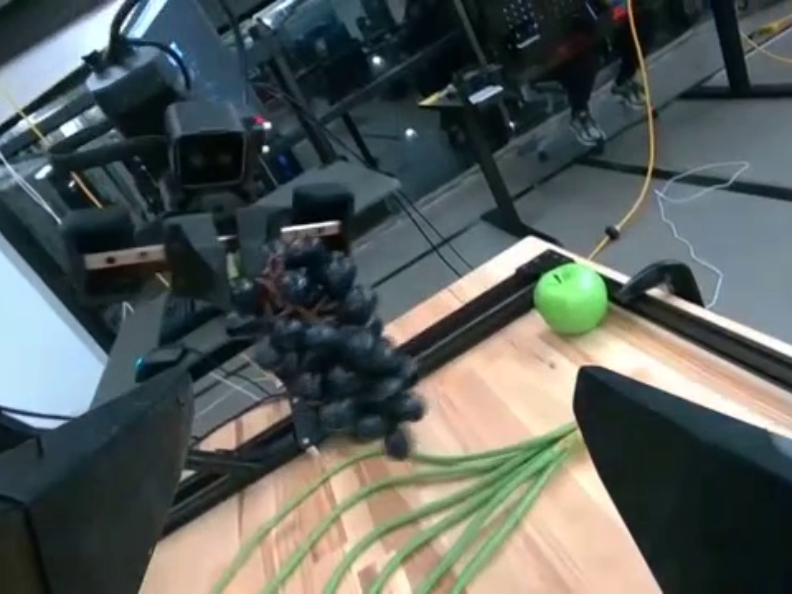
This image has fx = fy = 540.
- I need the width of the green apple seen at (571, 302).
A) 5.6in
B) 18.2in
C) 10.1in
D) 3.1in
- D
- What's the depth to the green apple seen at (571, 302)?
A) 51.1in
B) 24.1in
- B
